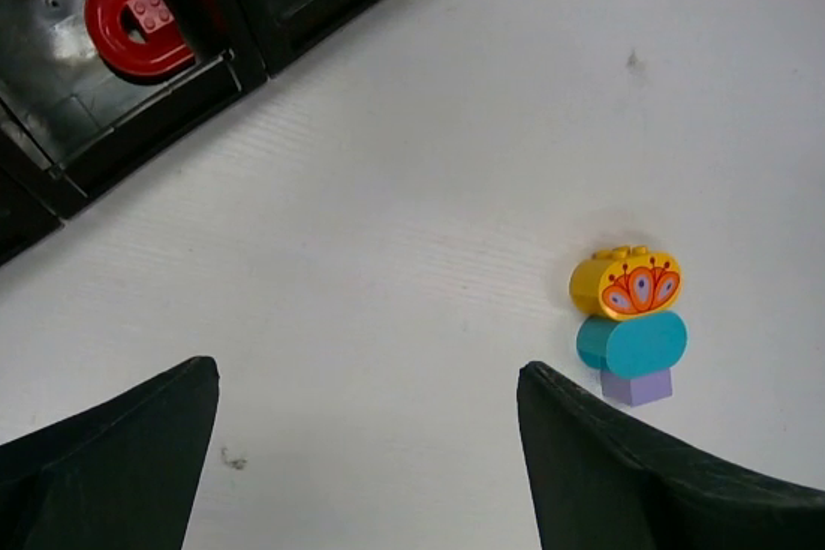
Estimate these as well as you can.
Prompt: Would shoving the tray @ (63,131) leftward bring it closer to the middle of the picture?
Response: no

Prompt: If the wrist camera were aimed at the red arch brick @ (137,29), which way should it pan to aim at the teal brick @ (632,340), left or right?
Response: right

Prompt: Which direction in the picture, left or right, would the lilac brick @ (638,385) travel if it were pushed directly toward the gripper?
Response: left

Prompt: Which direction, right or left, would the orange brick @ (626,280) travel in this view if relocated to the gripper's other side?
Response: left

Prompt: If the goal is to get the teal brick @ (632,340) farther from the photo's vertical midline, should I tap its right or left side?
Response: left

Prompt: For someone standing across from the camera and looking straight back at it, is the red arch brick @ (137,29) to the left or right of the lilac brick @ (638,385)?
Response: right

